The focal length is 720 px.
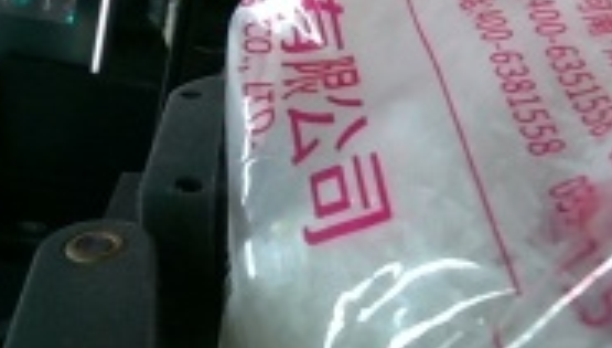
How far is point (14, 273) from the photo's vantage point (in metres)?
1.516

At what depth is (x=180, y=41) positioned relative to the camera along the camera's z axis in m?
1.206

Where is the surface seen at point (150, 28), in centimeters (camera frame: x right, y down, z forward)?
(-35.8, -33.5, 161.9)

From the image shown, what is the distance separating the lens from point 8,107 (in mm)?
1703

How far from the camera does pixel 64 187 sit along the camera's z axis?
185.3 centimetres

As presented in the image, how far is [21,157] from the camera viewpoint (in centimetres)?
180.4

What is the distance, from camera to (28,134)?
1.748m

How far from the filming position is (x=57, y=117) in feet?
5.568

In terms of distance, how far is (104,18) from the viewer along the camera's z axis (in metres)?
1.599

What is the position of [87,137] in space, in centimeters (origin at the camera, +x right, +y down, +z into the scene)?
(-53.3, -9.0, 172.5)
